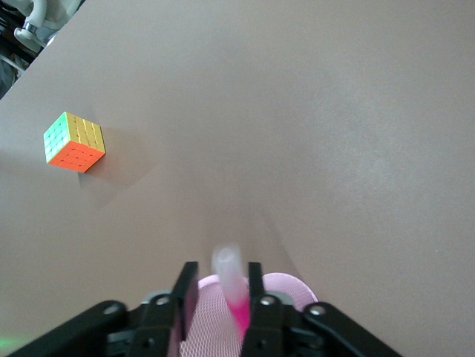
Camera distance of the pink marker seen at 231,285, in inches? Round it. 7
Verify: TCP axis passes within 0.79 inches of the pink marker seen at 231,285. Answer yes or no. yes
